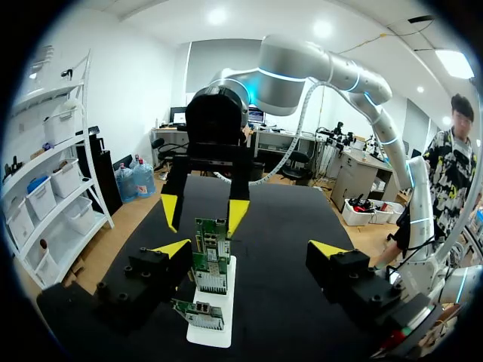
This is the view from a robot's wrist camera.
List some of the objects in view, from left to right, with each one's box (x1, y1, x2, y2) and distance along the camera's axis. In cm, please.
1. computer monitor: [170, 107, 186, 124], 263.9 cm
2. green circuit board: [192, 253, 228, 294], 21.7 cm
3. green circuit board: [195, 218, 231, 264], 19.0 cm
4. computer monitor: [248, 107, 265, 124], 263.7 cm
5. black office chair: [281, 151, 311, 186], 201.5 cm
6. white storage bin: [342, 199, 374, 226], 155.8 cm
7. white storage bin: [369, 199, 393, 224], 155.1 cm

